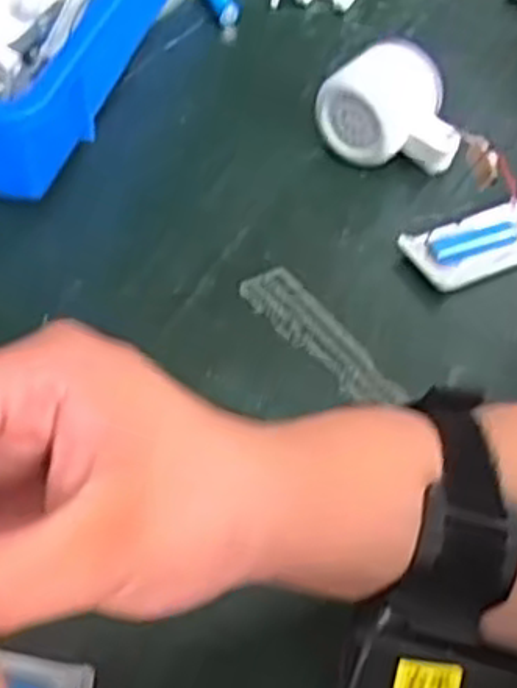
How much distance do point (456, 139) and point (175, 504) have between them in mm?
367

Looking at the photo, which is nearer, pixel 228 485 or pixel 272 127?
pixel 228 485

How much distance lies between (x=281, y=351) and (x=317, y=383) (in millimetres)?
27

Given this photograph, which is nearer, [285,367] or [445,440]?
[445,440]

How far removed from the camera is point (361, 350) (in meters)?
0.493

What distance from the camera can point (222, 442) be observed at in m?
0.298

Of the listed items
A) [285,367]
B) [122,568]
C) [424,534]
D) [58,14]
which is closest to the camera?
[122,568]

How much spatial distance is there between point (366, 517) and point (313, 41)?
0.509 metres

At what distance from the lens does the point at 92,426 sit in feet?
0.915

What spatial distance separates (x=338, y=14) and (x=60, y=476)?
546 mm

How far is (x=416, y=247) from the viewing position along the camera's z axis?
533 mm

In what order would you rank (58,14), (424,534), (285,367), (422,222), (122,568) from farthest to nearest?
(58,14) → (422,222) → (285,367) → (424,534) → (122,568)

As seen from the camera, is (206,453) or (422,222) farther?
(422,222)

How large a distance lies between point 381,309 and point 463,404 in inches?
6.45

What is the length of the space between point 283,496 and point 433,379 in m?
0.201

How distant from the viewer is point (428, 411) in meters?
0.352

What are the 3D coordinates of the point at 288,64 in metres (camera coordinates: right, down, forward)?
(0.021, -0.202, 0.720)

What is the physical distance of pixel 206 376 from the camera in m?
0.489

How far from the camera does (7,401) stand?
0.279 m

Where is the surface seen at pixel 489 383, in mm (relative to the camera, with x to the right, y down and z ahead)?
(110, 19, 479)

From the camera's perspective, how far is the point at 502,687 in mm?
335

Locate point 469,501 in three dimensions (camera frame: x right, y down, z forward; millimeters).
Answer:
(68, 51, 325)

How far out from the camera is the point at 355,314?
1.682 ft
